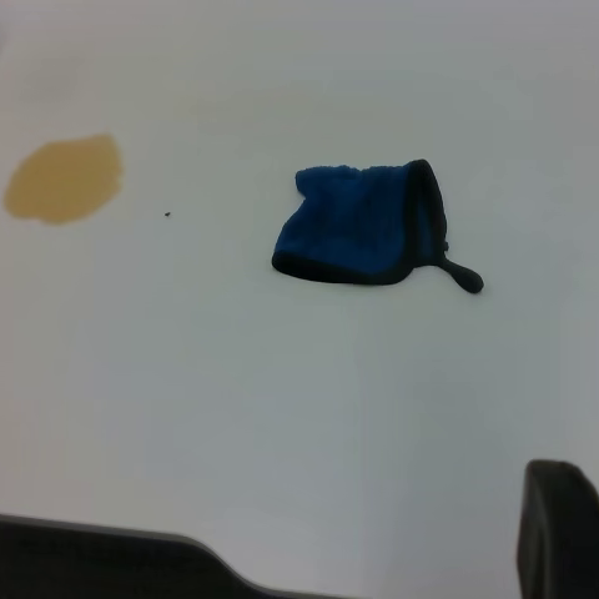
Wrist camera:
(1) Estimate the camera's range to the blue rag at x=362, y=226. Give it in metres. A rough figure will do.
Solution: 0.58m.
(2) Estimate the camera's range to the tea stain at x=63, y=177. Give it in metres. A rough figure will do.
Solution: 0.61m.
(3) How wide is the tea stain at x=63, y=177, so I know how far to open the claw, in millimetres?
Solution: 92mm.
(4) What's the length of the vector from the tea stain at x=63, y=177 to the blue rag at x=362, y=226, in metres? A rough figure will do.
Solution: 0.24m.
